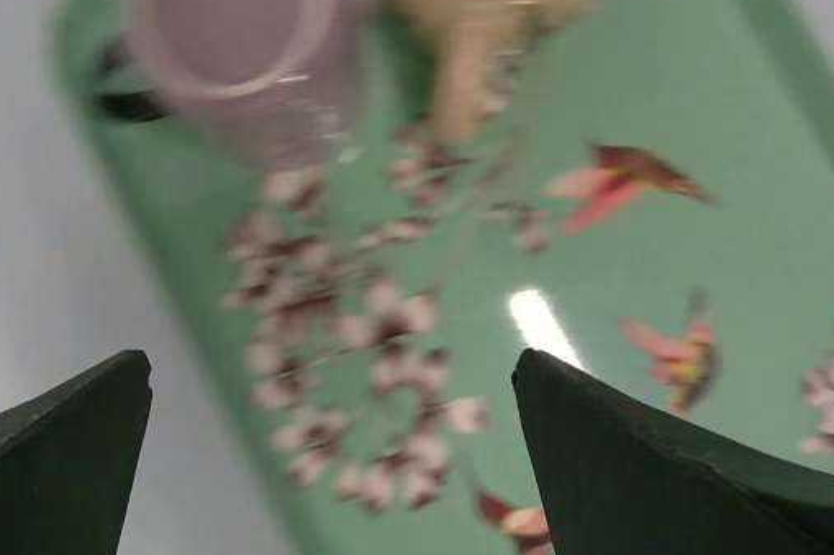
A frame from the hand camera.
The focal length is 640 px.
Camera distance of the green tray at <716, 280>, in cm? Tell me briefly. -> Maybe 28.5 cm.
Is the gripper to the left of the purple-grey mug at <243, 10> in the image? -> nope
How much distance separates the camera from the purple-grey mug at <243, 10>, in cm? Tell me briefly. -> 22.2 cm or so.
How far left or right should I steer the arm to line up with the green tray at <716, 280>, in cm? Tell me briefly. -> For the green tray at <716, 280>: 17.2 cm to the right.
